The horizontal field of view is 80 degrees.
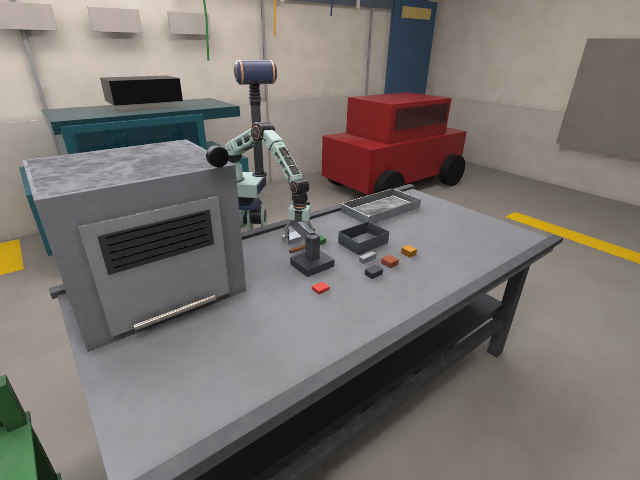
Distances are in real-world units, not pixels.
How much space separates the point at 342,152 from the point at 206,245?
3569 mm

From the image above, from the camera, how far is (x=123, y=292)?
1268 mm

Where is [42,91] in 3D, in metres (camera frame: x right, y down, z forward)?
(-2.566, -1.373, 3.497)

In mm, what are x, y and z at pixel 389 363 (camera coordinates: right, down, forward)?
(342, 608, 1860)

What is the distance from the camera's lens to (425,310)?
1482mm

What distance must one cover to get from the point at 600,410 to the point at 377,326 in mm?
1639

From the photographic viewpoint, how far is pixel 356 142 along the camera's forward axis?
4.626 meters

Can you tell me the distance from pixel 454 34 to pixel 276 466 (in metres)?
6.790

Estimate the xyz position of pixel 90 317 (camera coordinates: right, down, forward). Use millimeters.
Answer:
(-753, 254, 1241)

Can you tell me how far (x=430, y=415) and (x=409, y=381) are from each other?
0.366 meters

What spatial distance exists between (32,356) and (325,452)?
6.687 feet

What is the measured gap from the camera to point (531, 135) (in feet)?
18.540

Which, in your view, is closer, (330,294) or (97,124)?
(330,294)

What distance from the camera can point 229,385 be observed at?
1167mm

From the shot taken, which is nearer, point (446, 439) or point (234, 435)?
point (234, 435)

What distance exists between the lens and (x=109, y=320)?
127.5 centimetres

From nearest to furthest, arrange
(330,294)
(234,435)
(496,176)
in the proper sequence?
(234,435)
(330,294)
(496,176)

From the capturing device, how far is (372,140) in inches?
186.20

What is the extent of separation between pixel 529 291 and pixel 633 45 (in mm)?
3533

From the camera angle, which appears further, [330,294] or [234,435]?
[330,294]

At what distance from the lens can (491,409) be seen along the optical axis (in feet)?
6.905

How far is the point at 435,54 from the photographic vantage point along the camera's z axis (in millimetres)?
6552

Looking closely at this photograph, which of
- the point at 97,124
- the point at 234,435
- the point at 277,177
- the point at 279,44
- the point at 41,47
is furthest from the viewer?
the point at 277,177
